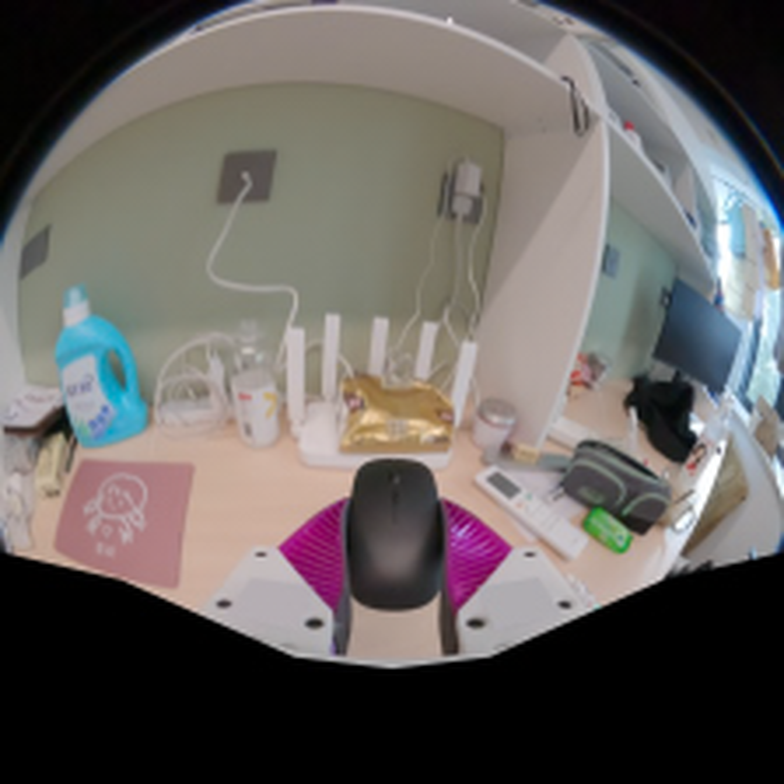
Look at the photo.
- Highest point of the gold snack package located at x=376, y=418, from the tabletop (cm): 11.9
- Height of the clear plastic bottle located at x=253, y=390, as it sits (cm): 17.9
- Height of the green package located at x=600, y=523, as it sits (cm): 2.4
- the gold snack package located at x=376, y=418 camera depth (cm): 40.9
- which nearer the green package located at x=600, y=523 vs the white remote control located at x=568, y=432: green package
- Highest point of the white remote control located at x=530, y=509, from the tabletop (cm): 2.1
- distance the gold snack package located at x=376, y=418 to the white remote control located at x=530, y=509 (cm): 24.7
